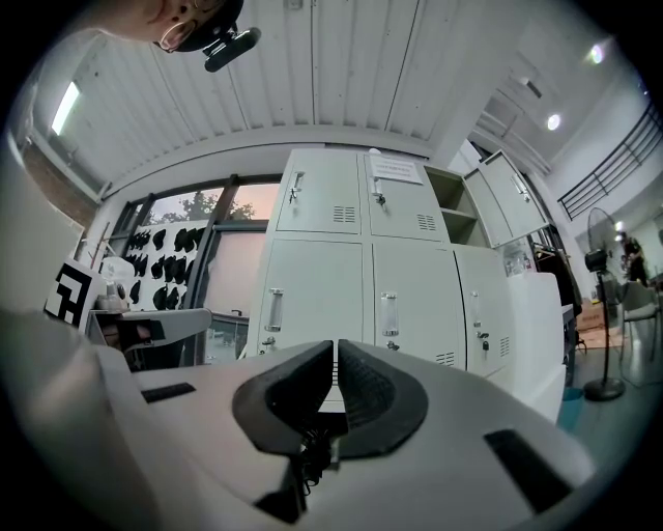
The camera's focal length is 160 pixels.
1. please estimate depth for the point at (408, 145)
1285 mm
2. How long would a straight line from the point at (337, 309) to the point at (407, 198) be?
467 mm
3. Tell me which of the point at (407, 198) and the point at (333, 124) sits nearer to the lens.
the point at (407, 198)
